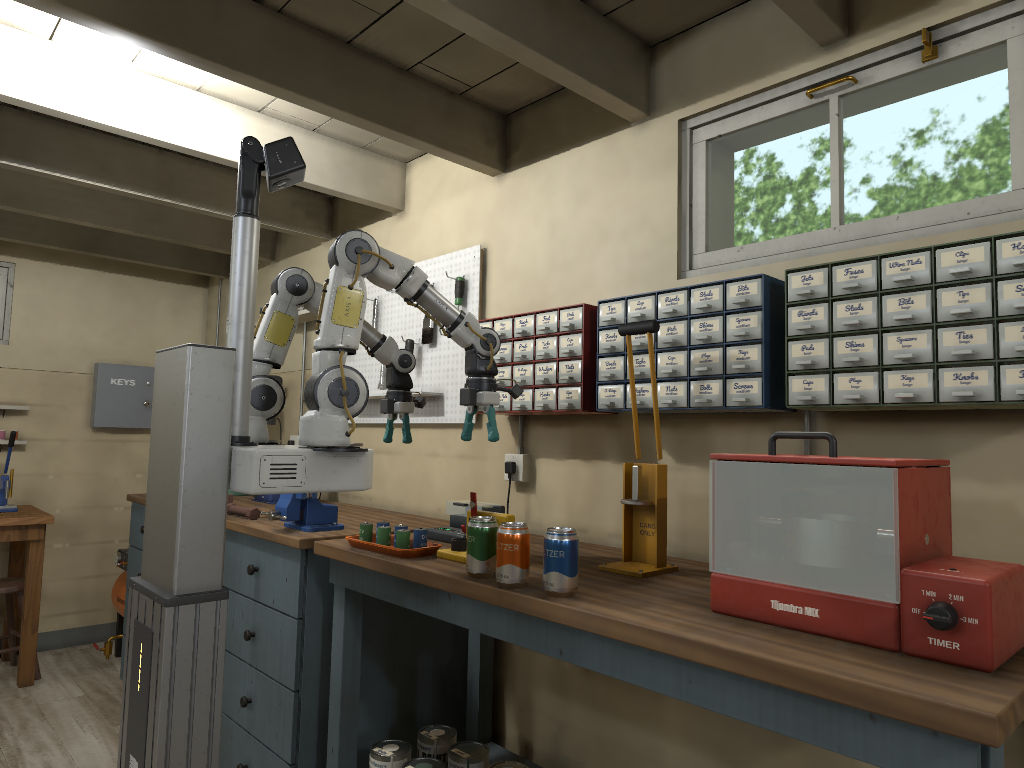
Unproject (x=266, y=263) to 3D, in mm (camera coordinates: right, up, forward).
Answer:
(-1332, 654, 3782)

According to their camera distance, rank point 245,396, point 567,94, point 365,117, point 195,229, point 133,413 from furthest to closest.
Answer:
point 133,413, point 195,229, point 567,94, point 365,117, point 245,396

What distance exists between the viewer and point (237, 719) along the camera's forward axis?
2167 mm

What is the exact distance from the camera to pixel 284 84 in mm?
1845

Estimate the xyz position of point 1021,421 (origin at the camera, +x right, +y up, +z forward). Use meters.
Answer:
(0.934, -0.069, 1.278)

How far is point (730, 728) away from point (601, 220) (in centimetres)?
138.2

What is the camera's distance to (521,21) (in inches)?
63.41

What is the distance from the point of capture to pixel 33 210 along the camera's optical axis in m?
2.97

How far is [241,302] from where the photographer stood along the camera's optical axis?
4.514 feet

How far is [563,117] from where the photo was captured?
2203 mm

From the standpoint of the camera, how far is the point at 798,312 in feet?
4.73

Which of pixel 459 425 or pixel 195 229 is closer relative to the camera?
pixel 459 425

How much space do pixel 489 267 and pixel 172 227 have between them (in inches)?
72.68

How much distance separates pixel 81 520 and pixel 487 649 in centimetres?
285.8

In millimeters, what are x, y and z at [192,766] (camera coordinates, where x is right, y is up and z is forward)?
(-549, -658, 1198)

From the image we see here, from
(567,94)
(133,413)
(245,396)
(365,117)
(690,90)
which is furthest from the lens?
(133,413)

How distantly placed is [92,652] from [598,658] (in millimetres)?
3601

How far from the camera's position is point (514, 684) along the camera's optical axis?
2176 mm

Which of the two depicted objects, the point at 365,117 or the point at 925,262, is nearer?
the point at 925,262

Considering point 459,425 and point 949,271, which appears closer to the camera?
point 949,271

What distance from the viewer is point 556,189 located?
7.224 feet

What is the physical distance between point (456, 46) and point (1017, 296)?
1.53 m

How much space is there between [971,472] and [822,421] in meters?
0.30
